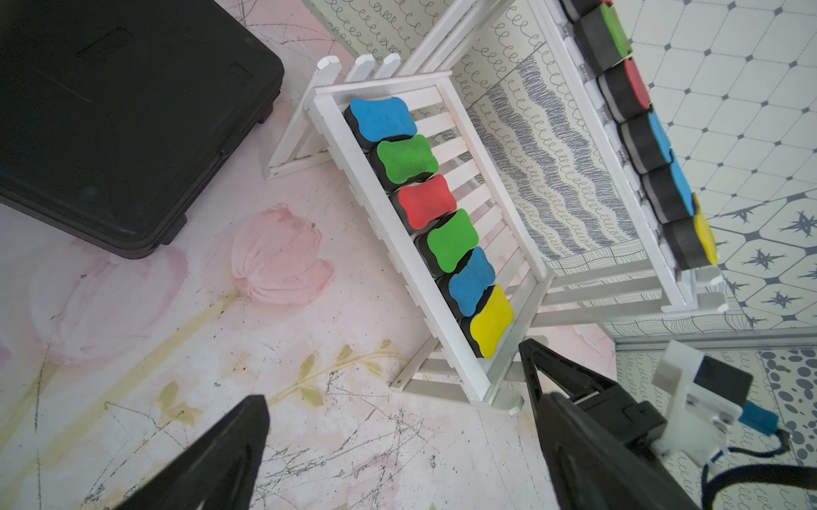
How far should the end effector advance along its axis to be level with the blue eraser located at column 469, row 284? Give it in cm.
15.8 centimeters.
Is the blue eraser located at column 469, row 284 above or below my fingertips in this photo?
Above.
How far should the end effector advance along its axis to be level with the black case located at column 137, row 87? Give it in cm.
18.8 centimeters.
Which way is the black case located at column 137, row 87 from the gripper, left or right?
Left.
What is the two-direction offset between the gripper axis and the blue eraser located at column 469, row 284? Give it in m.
0.061 meters to the right / 0.057 meters down.
